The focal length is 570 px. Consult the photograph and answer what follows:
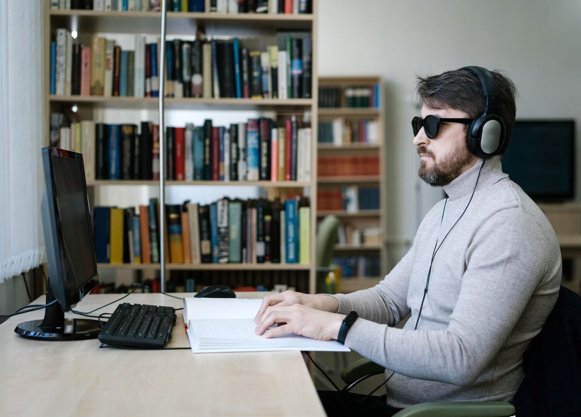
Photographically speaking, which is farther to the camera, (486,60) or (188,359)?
(486,60)

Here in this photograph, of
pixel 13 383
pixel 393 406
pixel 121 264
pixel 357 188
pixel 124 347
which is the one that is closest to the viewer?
pixel 13 383

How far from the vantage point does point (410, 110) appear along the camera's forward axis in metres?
6.07

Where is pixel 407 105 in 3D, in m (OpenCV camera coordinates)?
(1.25, -1.10, 6.09)

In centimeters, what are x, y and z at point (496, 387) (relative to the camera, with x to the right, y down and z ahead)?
(44, 38, 121)

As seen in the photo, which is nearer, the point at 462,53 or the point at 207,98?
the point at 207,98

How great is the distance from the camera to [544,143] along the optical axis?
5988 mm

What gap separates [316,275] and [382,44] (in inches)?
144

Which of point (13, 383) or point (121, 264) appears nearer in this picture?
point (13, 383)

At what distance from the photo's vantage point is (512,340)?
1199 mm

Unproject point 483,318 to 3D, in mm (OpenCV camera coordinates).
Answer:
(360, 204, 1063)

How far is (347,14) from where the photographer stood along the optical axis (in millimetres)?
6066

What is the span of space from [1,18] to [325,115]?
4.20 m

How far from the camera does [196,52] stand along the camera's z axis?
259 centimetres

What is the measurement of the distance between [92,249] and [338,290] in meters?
3.01

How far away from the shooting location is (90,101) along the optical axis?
2539mm

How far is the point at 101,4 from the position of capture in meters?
2.49

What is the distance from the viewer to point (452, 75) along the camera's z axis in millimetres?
1331

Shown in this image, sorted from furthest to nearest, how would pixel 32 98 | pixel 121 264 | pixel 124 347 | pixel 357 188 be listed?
1. pixel 357 188
2. pixel 121 264
3. pixel 32 98
4. pixel 124 347

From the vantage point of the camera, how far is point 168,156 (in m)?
2.61

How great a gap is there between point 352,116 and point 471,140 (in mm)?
4630

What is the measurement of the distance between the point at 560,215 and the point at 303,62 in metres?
4.34

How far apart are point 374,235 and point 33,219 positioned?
4.23 meters
